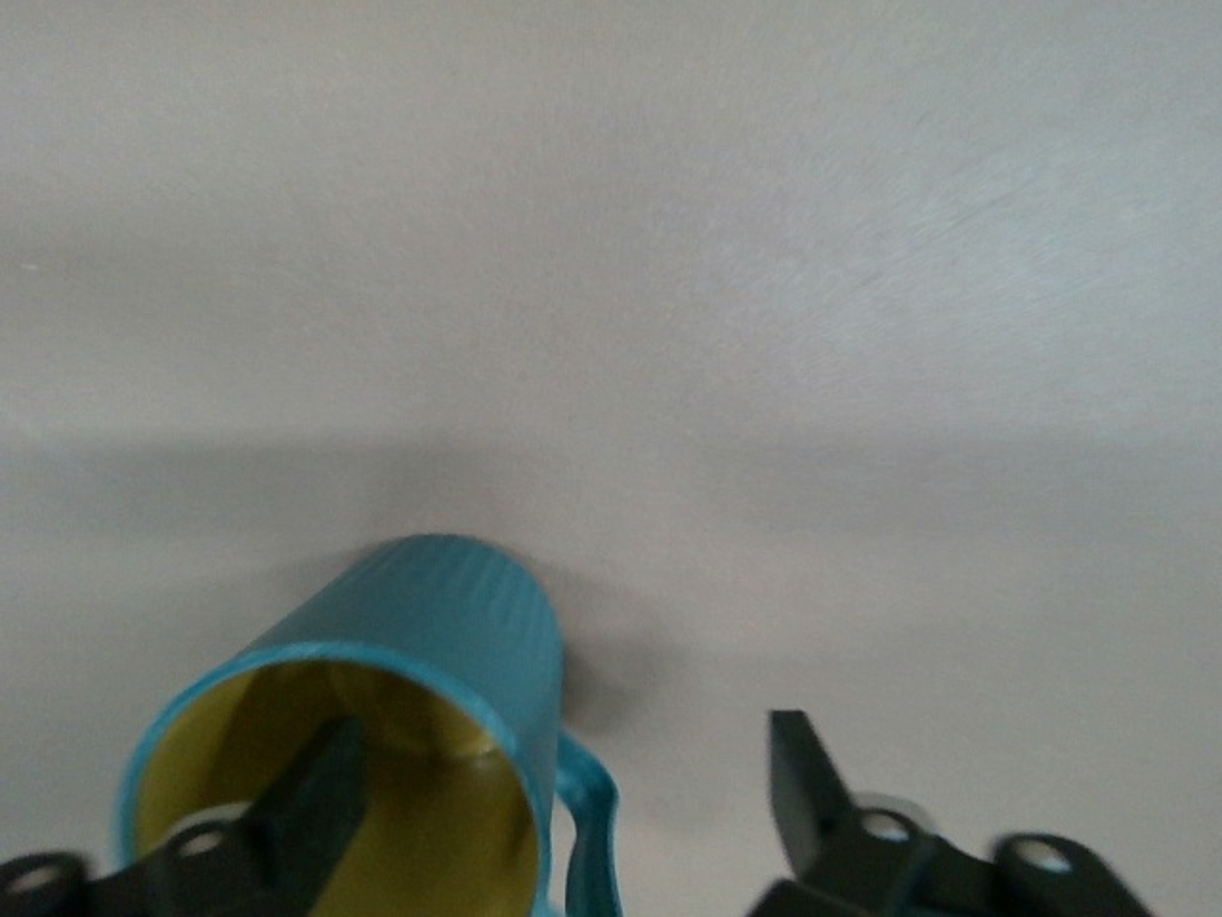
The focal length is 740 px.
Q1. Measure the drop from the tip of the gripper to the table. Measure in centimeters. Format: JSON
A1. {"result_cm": 6.5}

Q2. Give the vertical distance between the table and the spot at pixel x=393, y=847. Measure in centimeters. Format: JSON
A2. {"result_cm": 4.5}

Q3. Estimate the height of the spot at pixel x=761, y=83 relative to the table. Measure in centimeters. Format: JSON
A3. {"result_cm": 0.0}

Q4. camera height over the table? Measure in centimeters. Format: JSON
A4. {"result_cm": 22.0}

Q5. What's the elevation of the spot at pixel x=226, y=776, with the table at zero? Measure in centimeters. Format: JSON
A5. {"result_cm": 6.4}

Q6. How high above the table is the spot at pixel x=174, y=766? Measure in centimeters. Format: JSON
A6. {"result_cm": 8.2}

